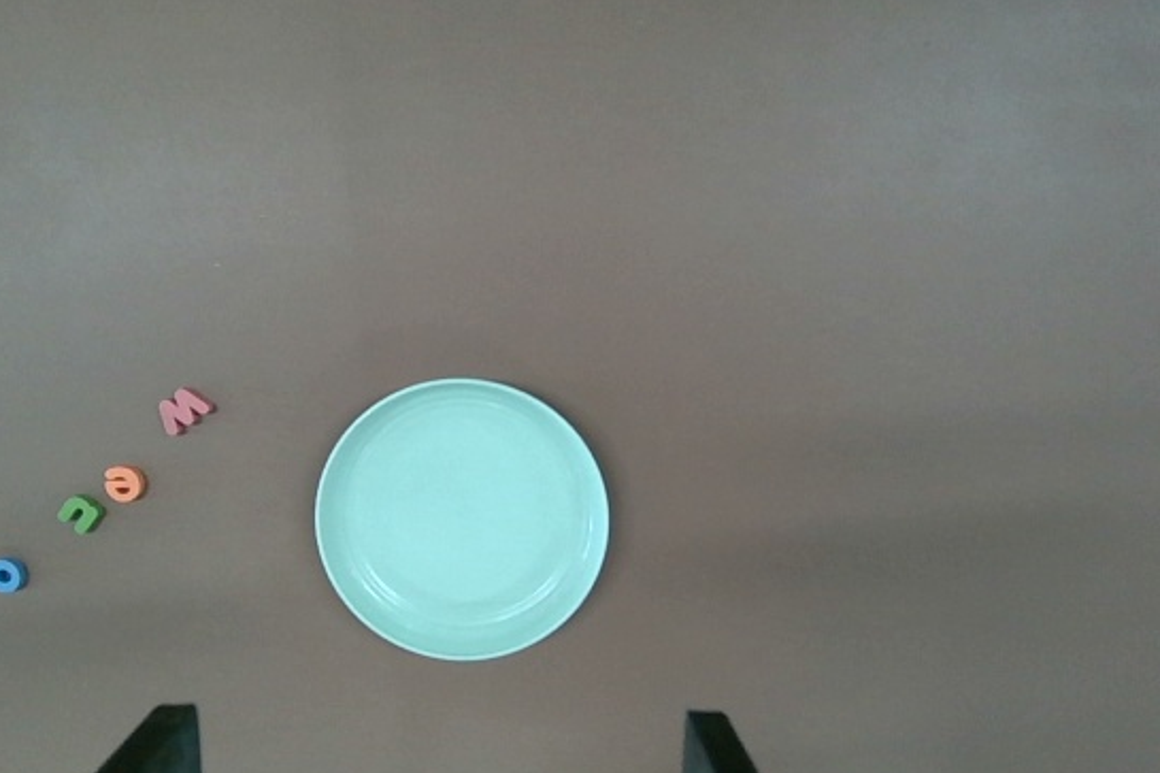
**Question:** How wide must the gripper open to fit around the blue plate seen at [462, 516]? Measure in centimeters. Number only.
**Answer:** 20

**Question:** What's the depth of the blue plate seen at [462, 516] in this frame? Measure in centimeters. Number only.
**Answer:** 58

